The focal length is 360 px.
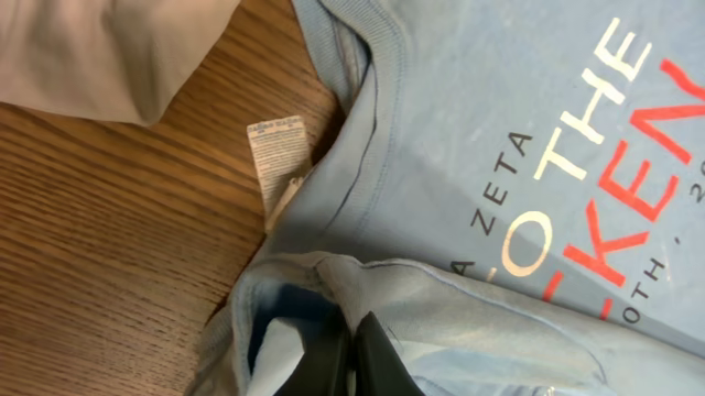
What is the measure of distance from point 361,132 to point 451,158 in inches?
2.04

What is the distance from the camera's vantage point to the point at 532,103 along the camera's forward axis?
0.19 metres

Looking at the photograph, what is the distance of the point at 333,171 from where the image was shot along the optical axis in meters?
0.17

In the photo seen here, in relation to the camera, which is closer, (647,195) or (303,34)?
(303,34)

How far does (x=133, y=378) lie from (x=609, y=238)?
27.8 centimetres

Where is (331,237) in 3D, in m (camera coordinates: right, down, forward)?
(-0.011, 0.019, 0.179)

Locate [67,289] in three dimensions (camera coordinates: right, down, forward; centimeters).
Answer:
(-12.7, 4.0, 15.7)

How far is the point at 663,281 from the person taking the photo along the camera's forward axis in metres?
0.24

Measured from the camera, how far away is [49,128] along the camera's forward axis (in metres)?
0.14

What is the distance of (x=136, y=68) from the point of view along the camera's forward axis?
13.4 cm

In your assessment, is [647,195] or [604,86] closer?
[604,86]

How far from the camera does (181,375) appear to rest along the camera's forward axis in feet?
0.58

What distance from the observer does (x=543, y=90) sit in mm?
193

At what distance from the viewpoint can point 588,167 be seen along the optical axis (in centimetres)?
20.9

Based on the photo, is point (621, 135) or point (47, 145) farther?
point (621, 135)

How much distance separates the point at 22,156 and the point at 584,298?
304mm

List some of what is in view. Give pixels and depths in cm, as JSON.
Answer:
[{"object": "white label", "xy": [275, 154], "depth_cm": 16.7}, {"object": "collar", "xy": [364, 132], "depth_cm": 16.9}]

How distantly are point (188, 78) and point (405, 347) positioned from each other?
0.17 meters
